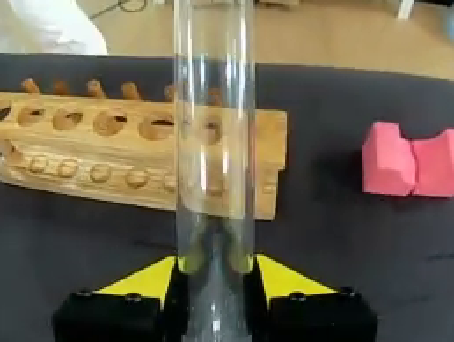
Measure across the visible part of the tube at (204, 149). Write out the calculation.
Physical size ≈ 1.9 cm
Edges: (178, 149), (252, 149)
Size in pixels = 252 - 178 = 74 px
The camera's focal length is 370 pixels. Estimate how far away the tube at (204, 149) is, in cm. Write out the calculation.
Depth = focal length × physical size / size in pixels = 370 × 1.9 / 74 = 9.5 cm
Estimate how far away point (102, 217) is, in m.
0.269
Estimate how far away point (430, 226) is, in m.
0.253
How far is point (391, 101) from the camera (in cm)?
32.3
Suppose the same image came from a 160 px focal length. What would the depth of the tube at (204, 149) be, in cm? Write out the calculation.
Depth = focal length × physical size / size in pixels = 160 × 1.9 / 74 = 4.1 cm
